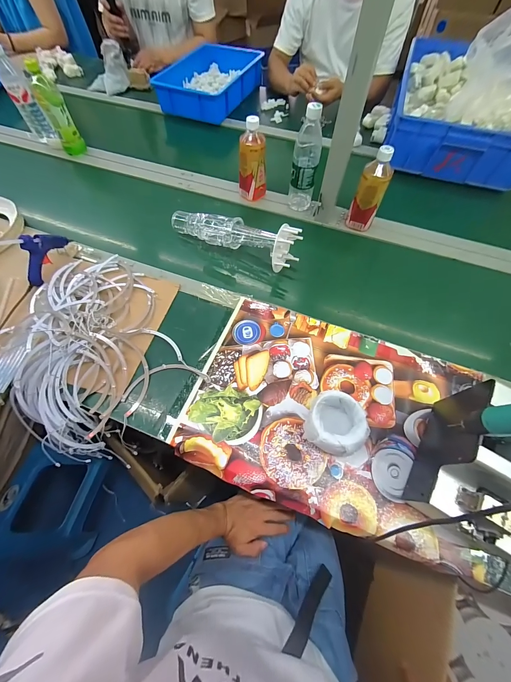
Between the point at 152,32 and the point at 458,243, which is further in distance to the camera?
the point at 152,32

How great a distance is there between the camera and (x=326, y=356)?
542mm

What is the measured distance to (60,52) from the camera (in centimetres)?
115.7

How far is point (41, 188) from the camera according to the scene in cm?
133.2

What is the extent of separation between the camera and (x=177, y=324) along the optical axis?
1.882 feet

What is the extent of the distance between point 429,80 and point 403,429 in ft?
3.849

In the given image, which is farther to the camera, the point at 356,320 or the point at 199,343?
the point at 356,320

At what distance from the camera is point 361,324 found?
0.818 m

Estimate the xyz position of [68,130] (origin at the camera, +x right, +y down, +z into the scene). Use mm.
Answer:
(-560, -630, 809)

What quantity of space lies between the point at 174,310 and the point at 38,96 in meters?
0.759

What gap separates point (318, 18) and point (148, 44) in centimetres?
72.0

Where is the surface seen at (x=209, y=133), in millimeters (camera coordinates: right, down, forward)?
(-182, -819, 1067)

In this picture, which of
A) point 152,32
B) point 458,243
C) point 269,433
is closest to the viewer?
point 269,433

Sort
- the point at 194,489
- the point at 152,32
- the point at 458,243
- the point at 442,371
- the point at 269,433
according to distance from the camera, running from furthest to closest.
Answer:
the point at 152,32 → the point at 194,489 → the point at 458,243 → the point at 442,371 → the point at 269,433

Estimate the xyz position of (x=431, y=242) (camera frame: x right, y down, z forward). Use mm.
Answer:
(482, -270, 739)

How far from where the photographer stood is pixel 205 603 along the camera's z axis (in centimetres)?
43.4

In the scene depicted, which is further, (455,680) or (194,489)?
(194,489)

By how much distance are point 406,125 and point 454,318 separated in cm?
53.5

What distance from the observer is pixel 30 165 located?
121.4cm

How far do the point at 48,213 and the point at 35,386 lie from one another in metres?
1.379

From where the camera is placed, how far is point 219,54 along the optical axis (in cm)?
112.2

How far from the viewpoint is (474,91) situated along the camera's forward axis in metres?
0.711

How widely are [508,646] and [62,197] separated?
207.5cm
